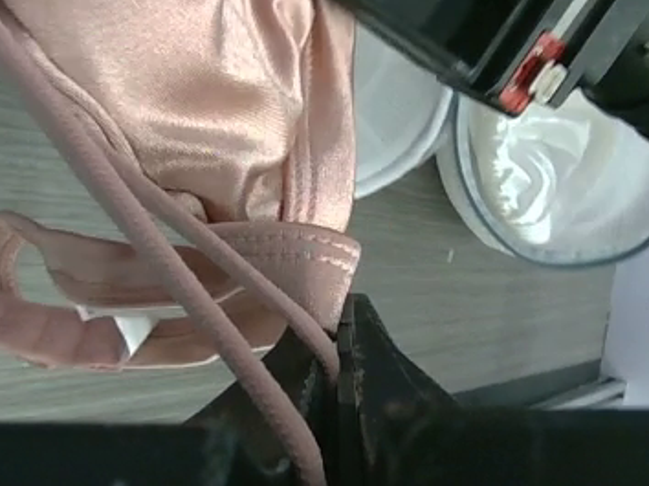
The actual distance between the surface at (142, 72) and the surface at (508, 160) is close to 29.7 cm.
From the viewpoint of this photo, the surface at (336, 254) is 13.7 cm away.
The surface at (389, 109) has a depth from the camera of 34.2 cm.
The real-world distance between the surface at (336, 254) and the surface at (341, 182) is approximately 3.3 cm.
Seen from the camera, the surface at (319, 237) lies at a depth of 13.7 cm.
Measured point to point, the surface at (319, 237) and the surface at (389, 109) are 21.6 cm apart.
